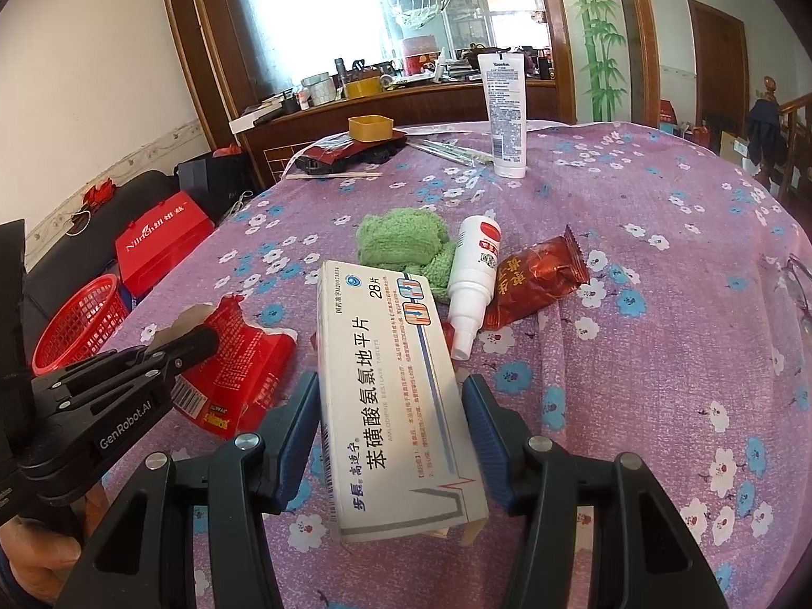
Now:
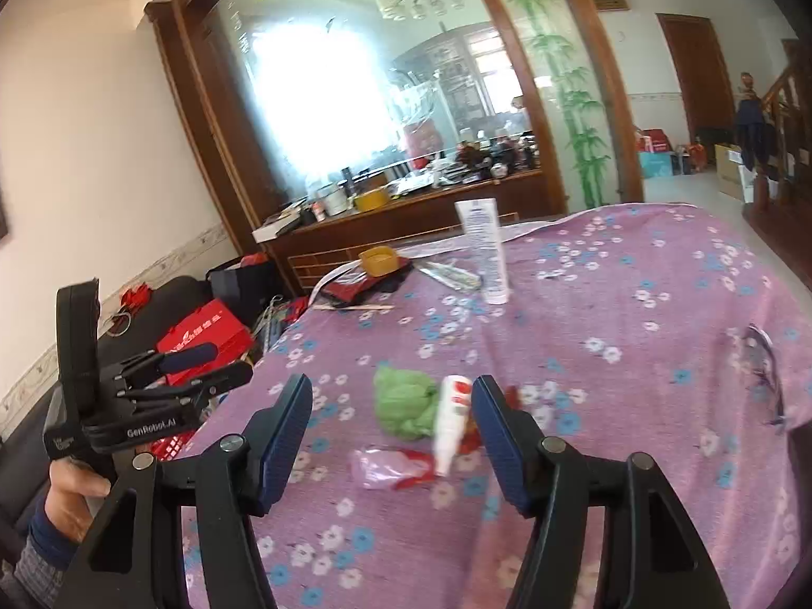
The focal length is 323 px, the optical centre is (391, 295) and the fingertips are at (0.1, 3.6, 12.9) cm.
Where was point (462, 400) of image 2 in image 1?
[491, 246]
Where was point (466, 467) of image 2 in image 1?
[495, 349]
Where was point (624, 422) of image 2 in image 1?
[690, 315]
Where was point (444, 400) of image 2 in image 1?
[465, 244]
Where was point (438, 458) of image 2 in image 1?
[457, 327]
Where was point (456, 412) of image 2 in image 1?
[483, 262]
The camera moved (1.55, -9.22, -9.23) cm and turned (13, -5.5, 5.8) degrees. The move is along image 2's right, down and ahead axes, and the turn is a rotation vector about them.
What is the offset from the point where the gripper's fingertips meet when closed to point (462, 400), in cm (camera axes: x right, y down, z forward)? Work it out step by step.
Match in image 1: (491, 246)
Lens distortion: too large to triangulate
Depth ≈ 28.7 cm
Right of the camera ≈ 6.7 cm
Down from the camera ≈ 9.8 cm
From the fingertips = (right, down, depth) − fingertips = (6.7, 9.8, 28.7) − (0.1, 3.6, 12.9) = (6.6, 6.2, 15.8) cm
If I closed now, would that point be between the fingertips? no
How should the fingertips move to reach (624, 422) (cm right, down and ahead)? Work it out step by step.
Match in image 1: (690, 315)
Lens distortion: too large to triangulate
Depth ≈ 22.0 cm
Right of the camera ≈ 21.2 cm
Down from the camera ≈ 11.6 cm
From the fingertips = (right, down, depth) − fingertips = (21.2, 11.6, 22.0) − (0.1, 3.6, 12.9) = (21.1, 8.0, 9.1) cm
If I closed now, would that point be between the fingertips? no
